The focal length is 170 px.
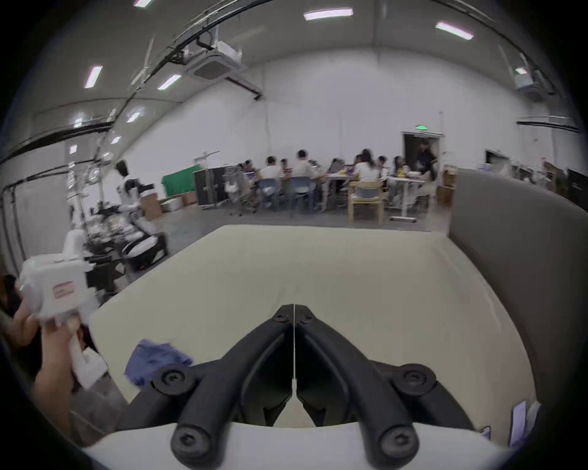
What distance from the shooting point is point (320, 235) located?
3.978 ft

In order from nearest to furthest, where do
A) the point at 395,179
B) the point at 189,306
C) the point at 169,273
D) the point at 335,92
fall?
the point at 189,306, the point at 169,273, the point at 395,179, the point at 335,92

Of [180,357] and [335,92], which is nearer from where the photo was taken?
[180,357]

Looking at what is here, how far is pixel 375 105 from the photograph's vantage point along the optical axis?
13.613ft

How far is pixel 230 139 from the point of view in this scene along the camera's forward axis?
19.943 ft

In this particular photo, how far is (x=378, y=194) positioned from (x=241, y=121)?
5.923m

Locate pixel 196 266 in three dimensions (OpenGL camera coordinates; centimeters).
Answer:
(-58.8, -19.0, -93.5)

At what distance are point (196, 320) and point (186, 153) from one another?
30.162 ft

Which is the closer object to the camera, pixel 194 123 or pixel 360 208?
pixel 360 208

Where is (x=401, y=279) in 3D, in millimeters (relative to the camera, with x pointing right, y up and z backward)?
(485, -199, -671)

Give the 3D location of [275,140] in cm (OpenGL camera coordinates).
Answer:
(-64.5, 337.3, -562.6)

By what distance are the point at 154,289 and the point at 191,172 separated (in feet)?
26.664

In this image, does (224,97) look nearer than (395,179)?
No

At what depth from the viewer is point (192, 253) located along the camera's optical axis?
3.653ft

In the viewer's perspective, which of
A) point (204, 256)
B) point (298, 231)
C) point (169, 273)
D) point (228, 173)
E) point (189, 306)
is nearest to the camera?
point (189, 306)

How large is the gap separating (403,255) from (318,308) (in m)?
0.606

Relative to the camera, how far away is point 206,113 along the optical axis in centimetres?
584.5

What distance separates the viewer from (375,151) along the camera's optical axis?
15.700 ft

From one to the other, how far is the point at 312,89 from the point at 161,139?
842.4 centimetres

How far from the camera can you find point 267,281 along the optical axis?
768mm

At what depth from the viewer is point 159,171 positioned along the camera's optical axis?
7.407m

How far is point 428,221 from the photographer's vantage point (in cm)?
266.9

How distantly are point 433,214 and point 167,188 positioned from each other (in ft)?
34.685
